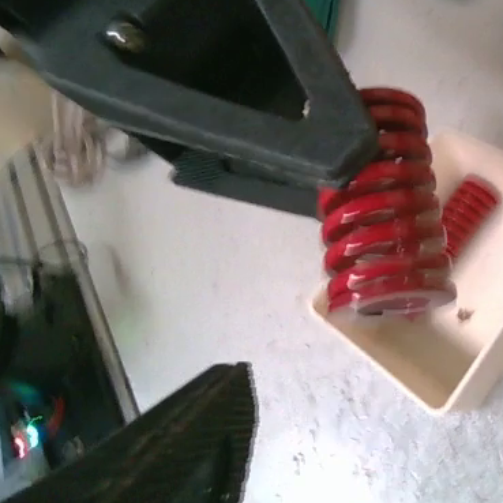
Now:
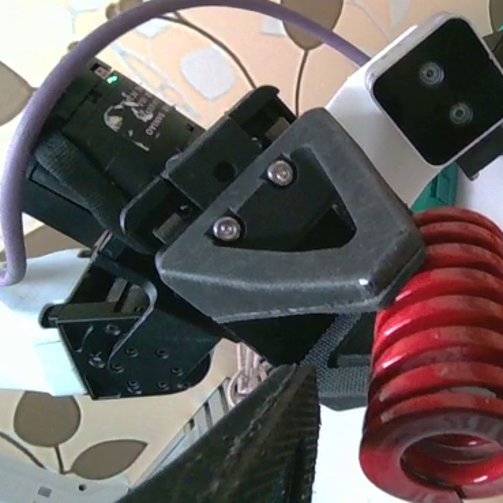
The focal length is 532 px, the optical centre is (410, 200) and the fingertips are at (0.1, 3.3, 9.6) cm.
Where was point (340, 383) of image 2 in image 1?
[238, 189]
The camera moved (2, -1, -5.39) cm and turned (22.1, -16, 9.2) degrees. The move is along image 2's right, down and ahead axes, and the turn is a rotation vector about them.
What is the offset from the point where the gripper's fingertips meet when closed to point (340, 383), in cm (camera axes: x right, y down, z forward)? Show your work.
Match in image 1: (238, 189)
Lens distortion: small
Without the rotation = (238, 189) rotated by (-22.1, 16, -9.2) degrees = (404, 416)
Parallax in x = 404 - 340 = 64 px
Pixels from centre = 404 - 410 = -6 px
Depth = (focal length * move right - pixels from centre * move ahead) / parallax = (532 * 2 - (-6) * (-5.39)) / 64 = (1064 - 32.34) / 64 = 1031.66 / 64 = 16.1 cm
Right of the camera = (x - centre x) * depth / focal length = (340 - 410) * 16.1 / 532 = -2.1 cm
Down from the camera = (y - centre y) * depth / focal length = (383 - 200) * 16.1 / 532 = 5.5 cm
Offset = (right, down, depth) - fingertips = (-2.1, 5.5, 16.1) - (0.1, 3.3, 9.6) = (-2.2, 2.2, 6.5) cm
Between the fingers? no
